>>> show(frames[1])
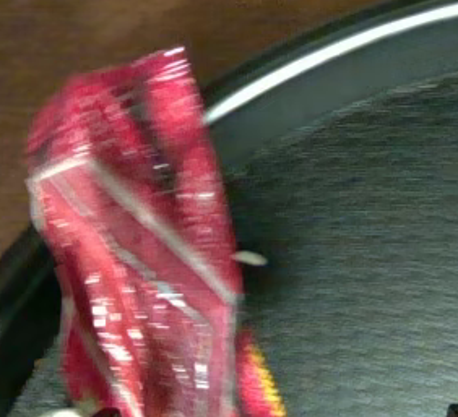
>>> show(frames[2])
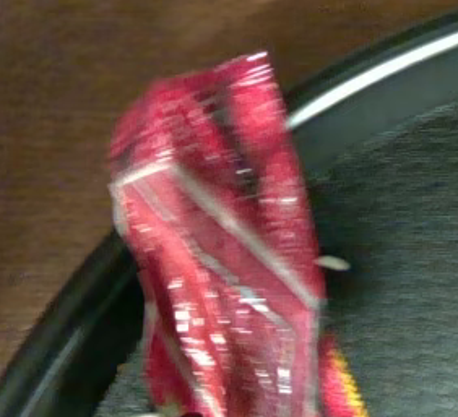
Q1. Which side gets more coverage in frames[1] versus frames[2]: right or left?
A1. right

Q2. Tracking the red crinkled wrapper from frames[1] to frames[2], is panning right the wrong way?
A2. no

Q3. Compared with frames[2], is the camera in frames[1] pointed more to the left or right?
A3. right

